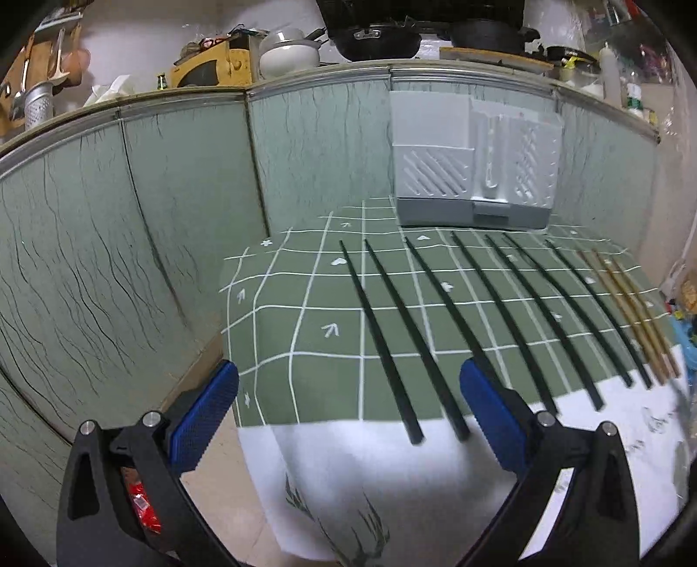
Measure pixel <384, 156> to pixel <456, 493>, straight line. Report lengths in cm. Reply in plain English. Between pixel <384, 156> and pixel <456, 493>, the distance is 73.1 cm.
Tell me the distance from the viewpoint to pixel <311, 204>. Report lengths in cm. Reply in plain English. The distance between the lens and pixel <311, 204> is 81.1 cm.
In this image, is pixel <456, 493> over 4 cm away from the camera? Yep
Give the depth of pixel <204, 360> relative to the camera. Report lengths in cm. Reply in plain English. The estimated depth of pixel <204, 360> from the camera is 67.0 cm.
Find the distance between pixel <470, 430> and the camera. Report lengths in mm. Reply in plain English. Measured from the camera, pixel <470, 430> is 122 mm away.
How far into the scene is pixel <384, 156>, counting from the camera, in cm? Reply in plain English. Along the camera's viewing axis, pixel <384, 156> is 66.1 cm out.
